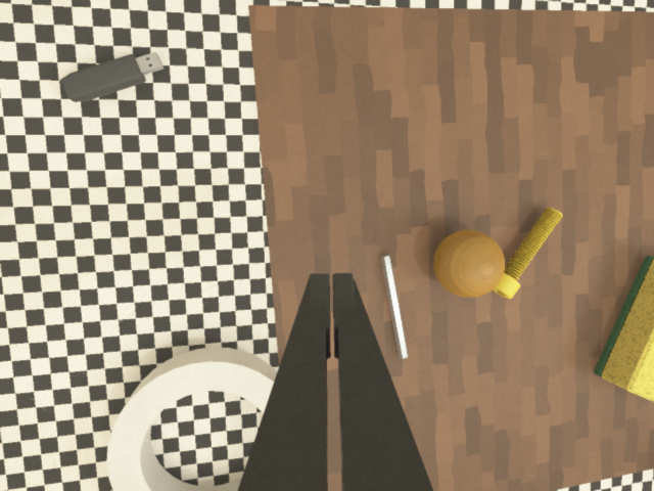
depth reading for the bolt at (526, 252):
272 mm
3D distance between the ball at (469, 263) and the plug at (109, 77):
227 mm
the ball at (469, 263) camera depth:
236 mm
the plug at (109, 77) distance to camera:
219 mm
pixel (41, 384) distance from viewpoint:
238 mm
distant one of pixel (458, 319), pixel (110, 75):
Pixel (458, 319)
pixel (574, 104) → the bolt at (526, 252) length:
111 mm
